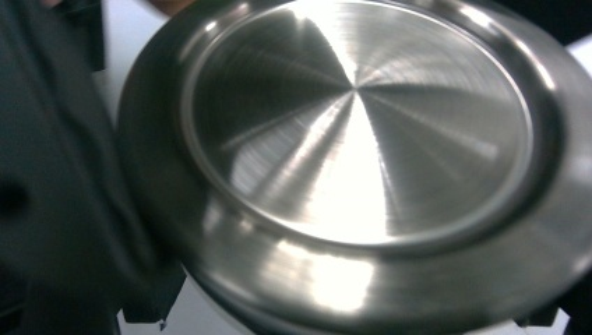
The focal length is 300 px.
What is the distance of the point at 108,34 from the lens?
0.309 meters

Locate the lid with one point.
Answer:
[356,126]
